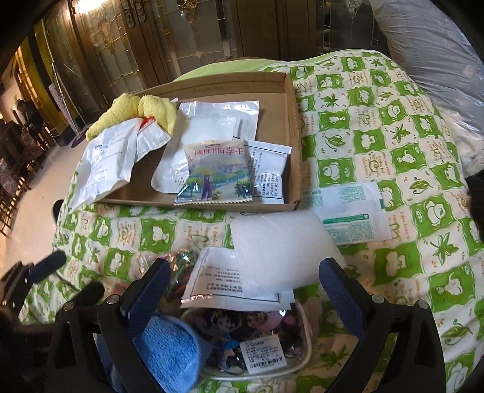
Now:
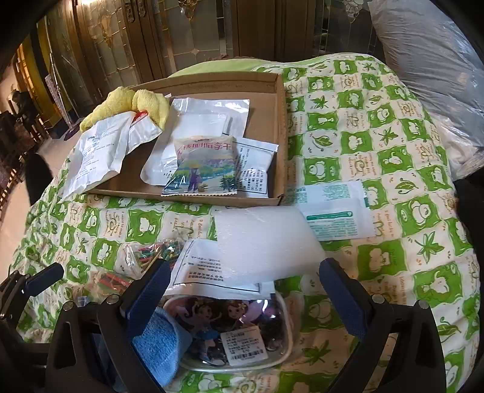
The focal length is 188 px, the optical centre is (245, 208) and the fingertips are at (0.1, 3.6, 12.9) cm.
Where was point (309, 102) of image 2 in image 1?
[319, 101]
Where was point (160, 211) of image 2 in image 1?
[173, 220]
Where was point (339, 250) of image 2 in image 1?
[356, 254]
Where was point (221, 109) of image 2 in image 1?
[231, 112]
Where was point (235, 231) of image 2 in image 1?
[251, 238]
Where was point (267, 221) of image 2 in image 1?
[283, 227]
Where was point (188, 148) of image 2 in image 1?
[199, 154]
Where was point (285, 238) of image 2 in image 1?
[303, 244]
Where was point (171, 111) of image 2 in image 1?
[178, 116]
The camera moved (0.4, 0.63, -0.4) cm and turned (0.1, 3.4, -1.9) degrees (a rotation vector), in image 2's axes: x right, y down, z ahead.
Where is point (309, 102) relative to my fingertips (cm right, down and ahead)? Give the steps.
In image 1: (319, 101)
Lens distortion: too large to triangulate
Depth by eye ≈ 23.5 cm
Right of the camera ≈ 9.5 cm
Down from the camera ≈ -15.7 cm
Offset = (right, down, depth) - fingertips = (9.5, -15.7, 23.5) - (0.1, 3.6, 12.9) = (9.4, -19.3, 10.6) cm
Would closing now pinch that exact spot? no
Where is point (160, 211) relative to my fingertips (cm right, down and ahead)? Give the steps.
In image 1: (173, 220)
Lens distortion: small
Without the rotation = (173, 220) rotated by (-0.1, -3.4, 1.9) degrees = (160, 218)
Disparity in y = 218 - 211 = 7 px, too small to triangulate
Depth by eye ≈ 18.7 cm
Right of the camera ≈ -9.1 cm
Down from the camera ≈ 0.4 cm
Offset = (right, down, depth) - fingertips = (-9.1, 0.4, 18.7) - (0.1, 3.6, 12.9) = (-9.2, -3.2, 5.8) cm
Would closing now pinch that exact spot? no
